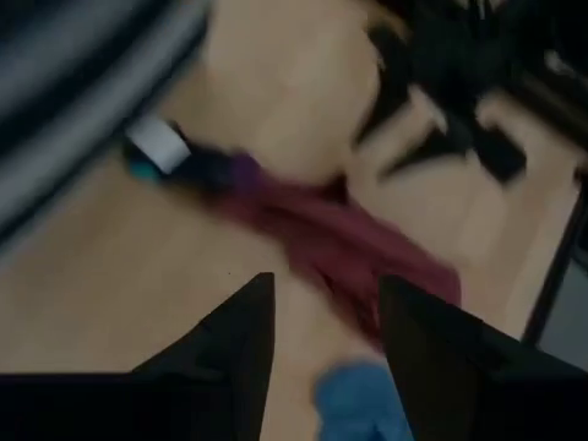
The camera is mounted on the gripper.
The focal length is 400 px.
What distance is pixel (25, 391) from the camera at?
0.035 m
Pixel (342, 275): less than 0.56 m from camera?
yes
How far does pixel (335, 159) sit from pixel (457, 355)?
0.408 m
